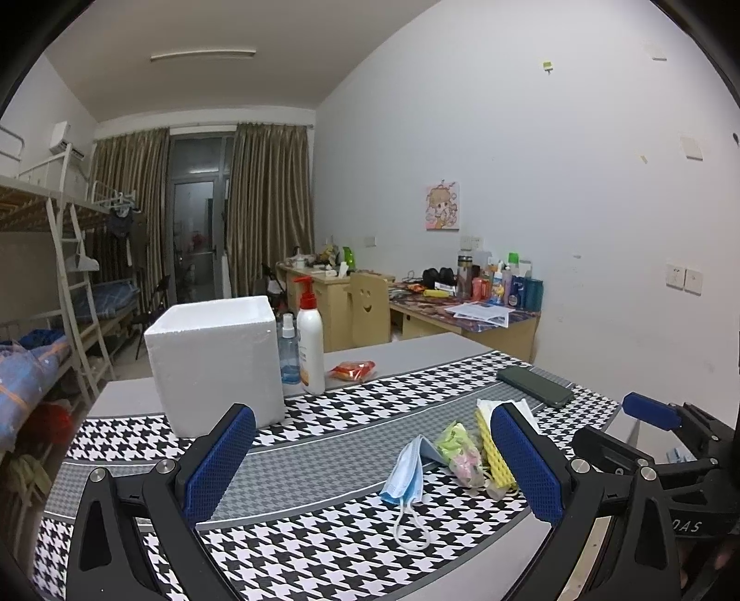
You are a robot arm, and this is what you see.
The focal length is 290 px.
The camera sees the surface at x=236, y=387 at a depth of 332 millimeters.
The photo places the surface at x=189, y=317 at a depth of 386 millimeters.
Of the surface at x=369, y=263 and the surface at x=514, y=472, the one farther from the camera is the surface at x=369, y=263.
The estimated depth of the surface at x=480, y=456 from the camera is 260 millimeters.
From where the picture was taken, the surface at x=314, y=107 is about 3277 millimeters away.
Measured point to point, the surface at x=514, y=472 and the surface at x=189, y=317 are 460 millimeters apart.
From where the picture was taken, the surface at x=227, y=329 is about 309 millimeters away.
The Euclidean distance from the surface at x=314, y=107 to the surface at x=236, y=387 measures 4434 millimeters.
